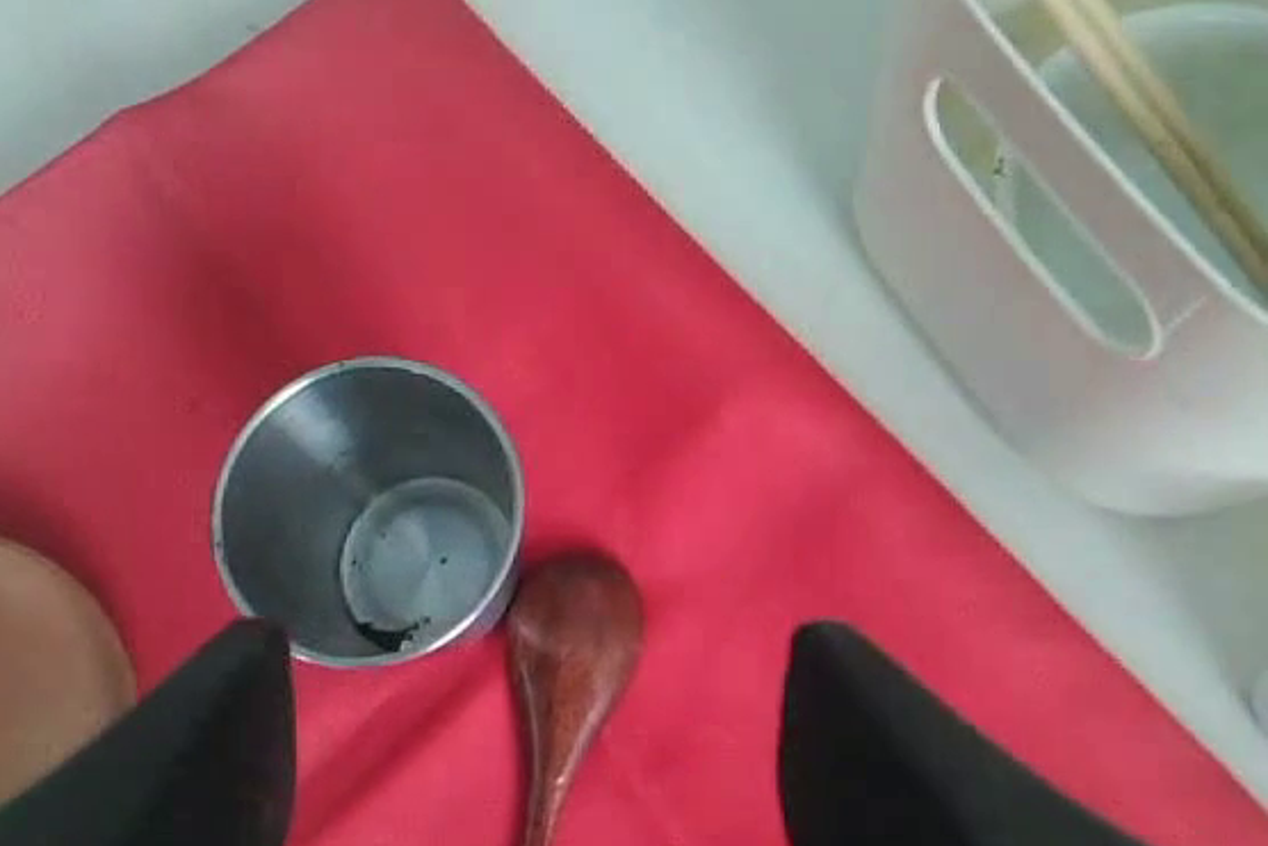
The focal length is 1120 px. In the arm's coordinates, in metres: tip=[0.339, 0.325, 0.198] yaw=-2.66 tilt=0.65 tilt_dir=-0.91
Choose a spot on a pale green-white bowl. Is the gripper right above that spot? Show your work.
Pale green-white bowl: pixel (1200, 71)
Spot straight below the gripper: (622, 714)
Error right in the picture ≈ 0.171 m
Error up in the picture ≈ 0.185 m
Picture right, in the arm's axes = (cos(yaw), sin(yaw)) = (cos(-2.66), sin(-2.66)) = (-0.886, -0.463)
Picture up, in the arm's axes = (-sin(yaw), cos(yaw)) = (0.463, -0.886)
Move = error right · picture right + error up · picture up = 0.171 · (-0.886, -0.463) + 0.185 · (0.463, -0.886) = (-0.066, -0.243) m
Target = tip + move = (0.339, 0.325) + (-0.066, -0.243) = (0.273, 0.082) m
Distance to move = √((-0.066)² + (-0.243)²) = 0.252 m
Lined up (within 0.02 m)? 0.252 ≥ 0.02, so no
